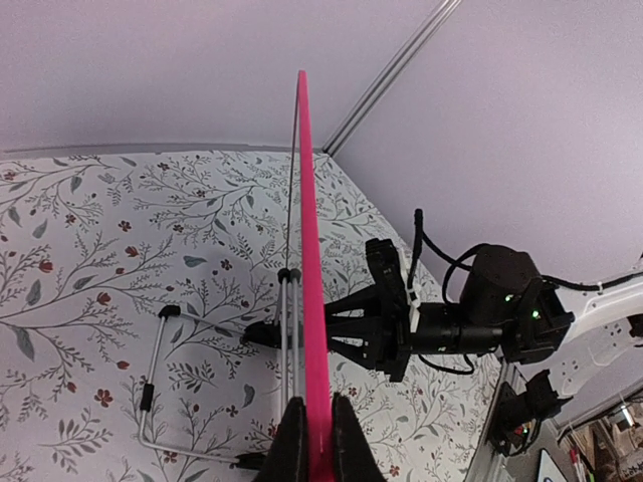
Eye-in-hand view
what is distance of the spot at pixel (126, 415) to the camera 24.5cm, roughly.
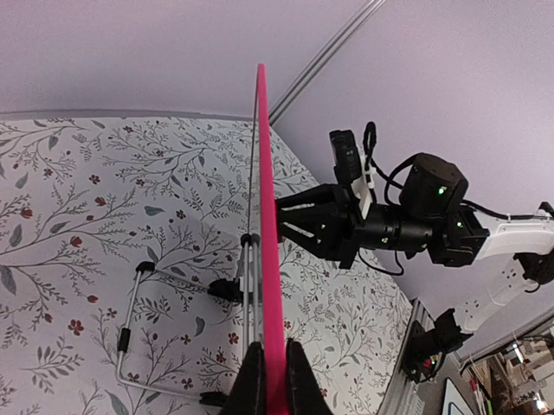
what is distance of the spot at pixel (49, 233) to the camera 27.7cm, roughly.
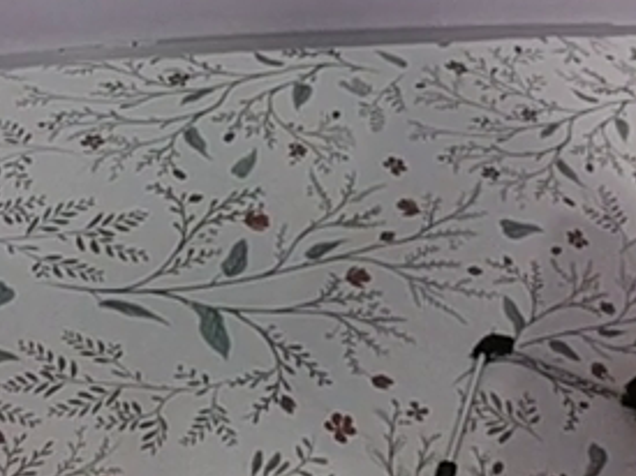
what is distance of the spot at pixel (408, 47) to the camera 66.2cm, roughly.
